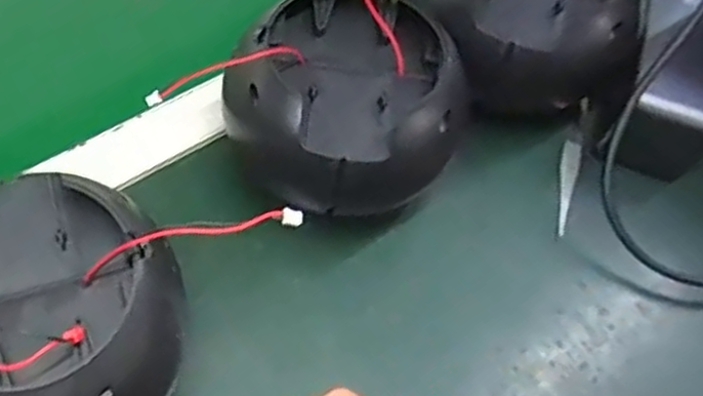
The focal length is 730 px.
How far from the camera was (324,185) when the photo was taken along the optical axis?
1.260ft

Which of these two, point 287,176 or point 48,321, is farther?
point 287,176

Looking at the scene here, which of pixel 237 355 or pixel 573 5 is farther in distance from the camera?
pixel 573 5

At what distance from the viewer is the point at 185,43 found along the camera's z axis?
99.1cm

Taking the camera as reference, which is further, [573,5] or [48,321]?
[573,5]

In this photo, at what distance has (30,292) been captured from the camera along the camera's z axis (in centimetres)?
29.9

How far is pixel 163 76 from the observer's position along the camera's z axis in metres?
1.018

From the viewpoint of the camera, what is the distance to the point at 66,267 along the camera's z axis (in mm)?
308

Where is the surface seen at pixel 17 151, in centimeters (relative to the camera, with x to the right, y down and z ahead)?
(-47.7, -6.4, 97.6)

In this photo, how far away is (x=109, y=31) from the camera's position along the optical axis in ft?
3.187

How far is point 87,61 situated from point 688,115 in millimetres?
781

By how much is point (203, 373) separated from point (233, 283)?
0.051m

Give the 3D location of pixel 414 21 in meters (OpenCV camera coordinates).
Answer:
(0.032, -0.098, 0.412)

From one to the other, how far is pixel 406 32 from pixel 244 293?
6.65 inches

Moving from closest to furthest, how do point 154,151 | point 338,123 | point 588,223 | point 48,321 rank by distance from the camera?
point 48,321, point 338,123, point 154,151, point 588,223

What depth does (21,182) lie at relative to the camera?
32.2cm

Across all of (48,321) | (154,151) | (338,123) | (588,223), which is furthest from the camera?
(588,223)

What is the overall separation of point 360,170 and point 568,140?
0.181m

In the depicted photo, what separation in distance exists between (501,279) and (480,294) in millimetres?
18

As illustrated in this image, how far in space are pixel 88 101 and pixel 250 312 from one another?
0.725 metres

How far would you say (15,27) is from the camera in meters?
0.916

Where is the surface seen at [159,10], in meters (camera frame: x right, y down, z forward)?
(-0.264, -0.258, 0.963)

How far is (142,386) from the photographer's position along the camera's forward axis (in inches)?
12.13
